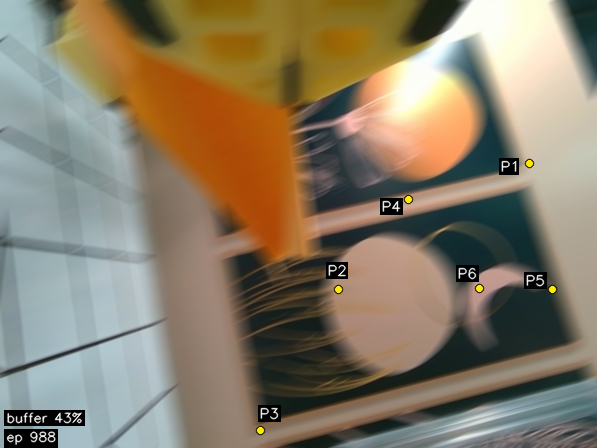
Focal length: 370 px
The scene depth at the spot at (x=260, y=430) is 653mm.
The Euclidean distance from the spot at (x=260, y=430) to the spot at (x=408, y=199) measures 514mm.
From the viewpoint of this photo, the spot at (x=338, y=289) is 702mm away.
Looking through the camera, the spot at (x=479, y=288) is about 715mm away.
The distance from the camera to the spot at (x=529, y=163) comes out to 772mm.
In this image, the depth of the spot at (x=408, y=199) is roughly 739mm.
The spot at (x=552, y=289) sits 726mm from the camera.
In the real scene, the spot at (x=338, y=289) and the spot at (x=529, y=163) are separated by 488mm, point to point.
